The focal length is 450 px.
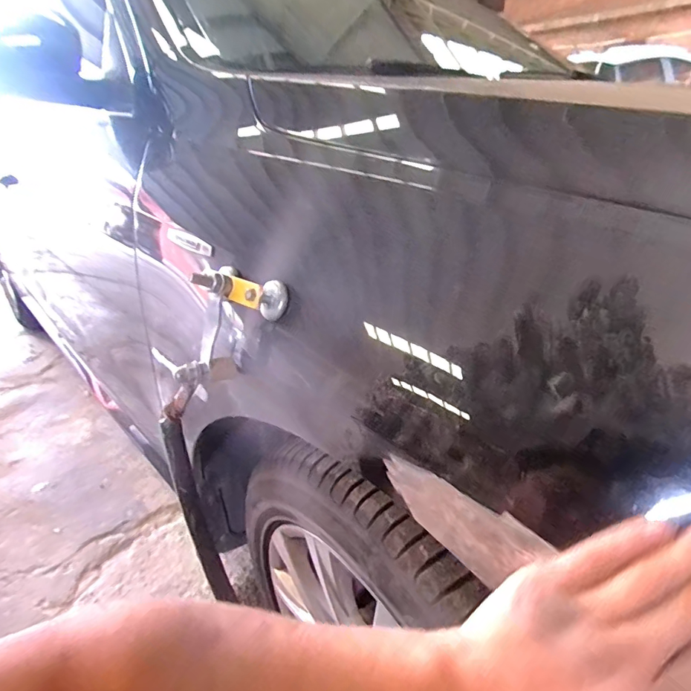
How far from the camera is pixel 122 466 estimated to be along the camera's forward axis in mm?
1394

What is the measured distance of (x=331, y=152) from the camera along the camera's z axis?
1.385 ft

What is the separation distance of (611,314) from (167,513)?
1269 mm

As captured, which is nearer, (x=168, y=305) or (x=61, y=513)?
(x=168, y=305)

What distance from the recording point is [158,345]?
621 millimetres

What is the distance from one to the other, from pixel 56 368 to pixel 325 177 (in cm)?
203.9

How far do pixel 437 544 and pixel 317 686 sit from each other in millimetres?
165

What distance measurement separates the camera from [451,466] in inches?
10.70

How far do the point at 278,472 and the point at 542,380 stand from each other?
0.368 meters

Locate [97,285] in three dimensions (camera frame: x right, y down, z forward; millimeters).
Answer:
(-1372, -331, 2476)

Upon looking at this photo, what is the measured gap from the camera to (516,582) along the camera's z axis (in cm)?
23.6

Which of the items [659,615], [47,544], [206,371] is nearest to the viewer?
[659,615]

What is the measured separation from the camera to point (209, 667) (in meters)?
0.242

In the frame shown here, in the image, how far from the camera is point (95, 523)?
47.19 inches

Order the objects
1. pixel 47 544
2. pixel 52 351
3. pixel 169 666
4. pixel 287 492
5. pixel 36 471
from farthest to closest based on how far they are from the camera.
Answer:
pixel 52 351 > pixel 36 471 > pixel 47 544 > pixel 287 492 > pixel 169 666

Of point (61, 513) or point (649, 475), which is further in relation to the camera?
point (61, 513)

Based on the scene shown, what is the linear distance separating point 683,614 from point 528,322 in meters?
0.151

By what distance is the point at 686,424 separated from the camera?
21.6 centimetres

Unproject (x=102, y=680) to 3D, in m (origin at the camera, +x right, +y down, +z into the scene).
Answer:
(-0.134, 0.185, 0.247)

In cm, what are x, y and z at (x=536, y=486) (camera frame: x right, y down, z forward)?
(10.4, 7.7, 24.5)

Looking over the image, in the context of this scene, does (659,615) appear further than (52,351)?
No

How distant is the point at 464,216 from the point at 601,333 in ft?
0.764

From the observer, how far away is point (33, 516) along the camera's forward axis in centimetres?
122.3
